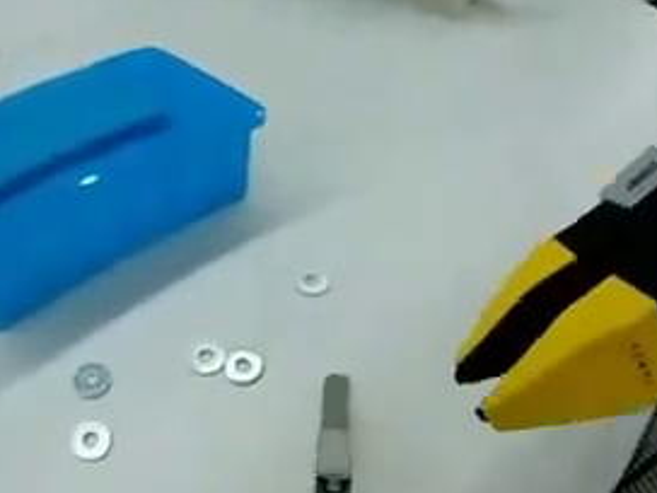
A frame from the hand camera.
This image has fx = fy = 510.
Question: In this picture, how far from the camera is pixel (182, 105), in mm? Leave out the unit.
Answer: 300

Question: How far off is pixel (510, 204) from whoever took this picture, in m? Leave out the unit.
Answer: 0.311

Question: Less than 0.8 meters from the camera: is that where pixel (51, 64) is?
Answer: yes

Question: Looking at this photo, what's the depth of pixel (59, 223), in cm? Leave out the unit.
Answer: 19.0

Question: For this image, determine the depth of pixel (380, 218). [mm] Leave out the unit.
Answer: 283

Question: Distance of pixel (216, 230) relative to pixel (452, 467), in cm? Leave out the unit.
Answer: 16.2

